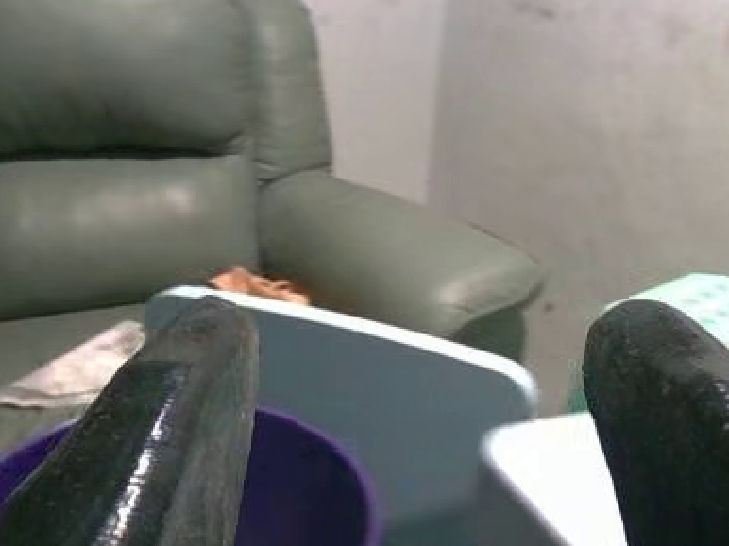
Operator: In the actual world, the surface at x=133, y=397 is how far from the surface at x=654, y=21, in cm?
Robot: 125.1
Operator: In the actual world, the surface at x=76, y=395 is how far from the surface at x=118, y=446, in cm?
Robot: 93.4
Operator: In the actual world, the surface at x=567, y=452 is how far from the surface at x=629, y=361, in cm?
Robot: 22.9
